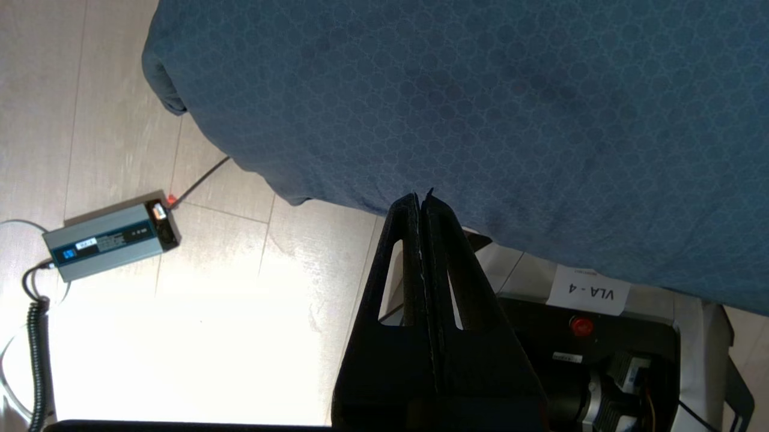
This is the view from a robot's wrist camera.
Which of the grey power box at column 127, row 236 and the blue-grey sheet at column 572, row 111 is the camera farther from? grey power box
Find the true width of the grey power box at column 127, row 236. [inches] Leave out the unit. 3.9
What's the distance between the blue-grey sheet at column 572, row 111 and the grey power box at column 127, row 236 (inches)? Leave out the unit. 31.1
